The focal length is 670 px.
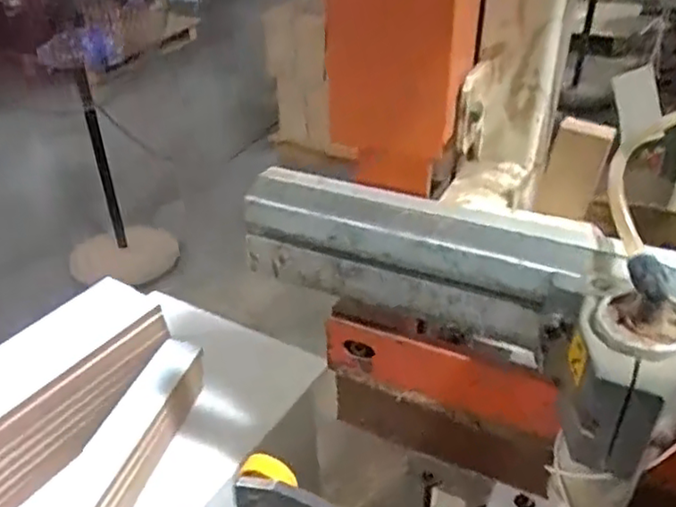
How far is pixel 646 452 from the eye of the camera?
32.1 centimetres

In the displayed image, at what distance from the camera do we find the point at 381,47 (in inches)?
15.02

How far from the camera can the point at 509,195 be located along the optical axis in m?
0.430

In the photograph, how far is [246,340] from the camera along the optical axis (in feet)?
2.809

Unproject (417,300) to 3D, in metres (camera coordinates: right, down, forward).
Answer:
(0.050, 0.030, 0.427)

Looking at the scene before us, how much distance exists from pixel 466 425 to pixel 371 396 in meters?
0.073

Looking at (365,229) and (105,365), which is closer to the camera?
(365,229)

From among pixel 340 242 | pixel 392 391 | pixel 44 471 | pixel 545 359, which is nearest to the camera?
pixel 545 359

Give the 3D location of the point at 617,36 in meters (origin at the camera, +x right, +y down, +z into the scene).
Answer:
(1.052, -0.819, 2.624)

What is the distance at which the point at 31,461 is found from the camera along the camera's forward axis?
0.657 metres

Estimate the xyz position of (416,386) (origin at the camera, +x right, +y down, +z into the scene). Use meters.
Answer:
(0.055, 0.093, 0.470)

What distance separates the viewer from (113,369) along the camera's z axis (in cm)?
71.4

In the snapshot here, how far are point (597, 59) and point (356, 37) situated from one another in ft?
8.607

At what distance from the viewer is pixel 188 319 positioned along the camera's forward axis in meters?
0.913

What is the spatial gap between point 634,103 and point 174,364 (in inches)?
50.72

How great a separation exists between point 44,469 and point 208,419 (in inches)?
6.96

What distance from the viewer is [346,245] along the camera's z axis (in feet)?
1.401

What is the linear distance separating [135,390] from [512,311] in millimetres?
433

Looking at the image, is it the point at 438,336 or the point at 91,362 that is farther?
the point at 91,362

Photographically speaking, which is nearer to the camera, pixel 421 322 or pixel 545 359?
pixel 545 359

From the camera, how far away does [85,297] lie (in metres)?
0.769

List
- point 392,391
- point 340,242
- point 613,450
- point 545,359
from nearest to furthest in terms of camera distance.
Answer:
point 613,450
point 545,359
point 340,242
point 392,391

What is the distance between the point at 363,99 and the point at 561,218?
139mm
